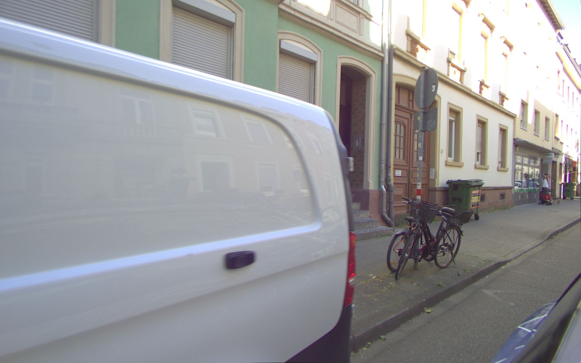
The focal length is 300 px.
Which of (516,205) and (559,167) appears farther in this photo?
(559,167)

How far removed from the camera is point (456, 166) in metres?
10.9

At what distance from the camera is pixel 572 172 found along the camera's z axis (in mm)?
26895

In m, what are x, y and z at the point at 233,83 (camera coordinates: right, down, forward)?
(-0.21, -0.36, 1.20)

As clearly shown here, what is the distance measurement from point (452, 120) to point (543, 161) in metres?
15.9

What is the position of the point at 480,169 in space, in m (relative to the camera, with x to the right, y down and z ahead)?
(8.00, -0.34, 12.41)

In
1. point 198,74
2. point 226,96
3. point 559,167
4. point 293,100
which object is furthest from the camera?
point 559,167

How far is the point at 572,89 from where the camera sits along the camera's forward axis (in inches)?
1034

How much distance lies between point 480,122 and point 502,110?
2.35 metres

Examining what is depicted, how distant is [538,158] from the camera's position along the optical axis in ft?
61.4

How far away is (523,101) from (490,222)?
405 inches

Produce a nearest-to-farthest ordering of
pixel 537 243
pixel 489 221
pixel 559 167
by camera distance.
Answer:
pixel 537 243
pixel 489 221
pixel 559 167

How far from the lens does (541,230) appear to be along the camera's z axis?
8.61m

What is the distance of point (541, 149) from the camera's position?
19049mm

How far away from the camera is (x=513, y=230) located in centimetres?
864

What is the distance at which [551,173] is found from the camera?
70.0 ft

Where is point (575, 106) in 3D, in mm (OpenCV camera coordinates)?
(25904, -6168, 26946)

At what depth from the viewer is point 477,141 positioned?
12149 mm

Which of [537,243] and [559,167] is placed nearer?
[537,243]

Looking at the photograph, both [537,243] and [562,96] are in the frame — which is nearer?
[537,243]

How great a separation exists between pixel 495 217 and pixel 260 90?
11.9 meters

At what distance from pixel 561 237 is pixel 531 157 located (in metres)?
12.1

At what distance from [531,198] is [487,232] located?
1319 cm
